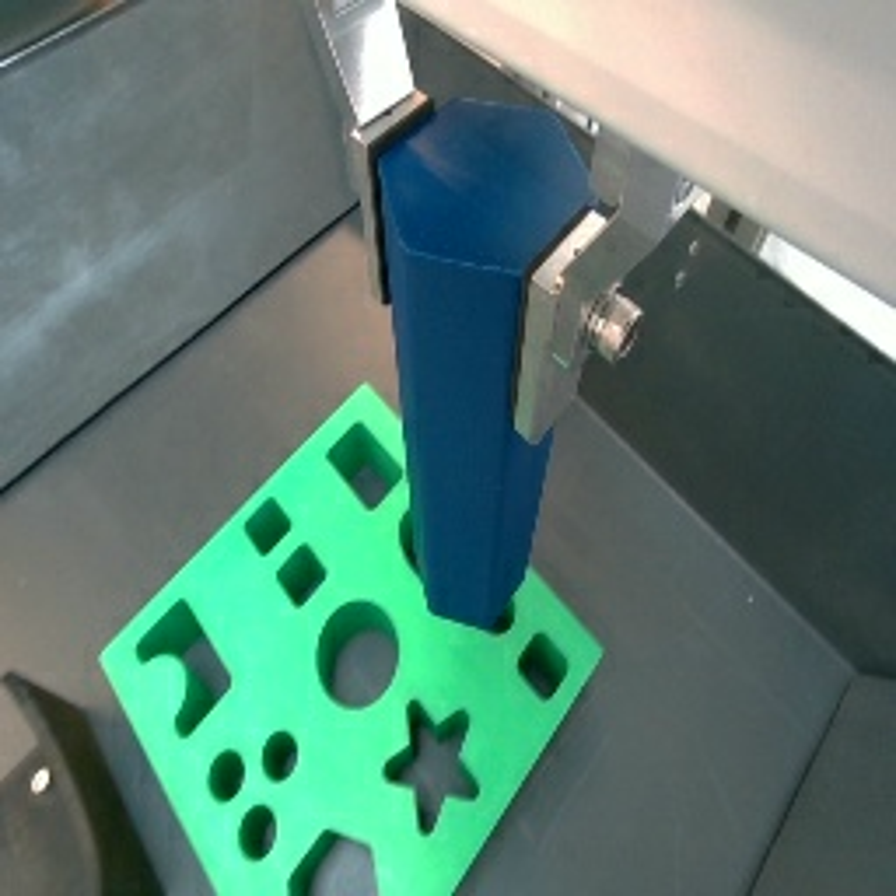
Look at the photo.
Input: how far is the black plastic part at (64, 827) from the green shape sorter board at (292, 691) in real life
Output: 16.4cm
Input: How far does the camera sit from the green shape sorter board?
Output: 33.8cm
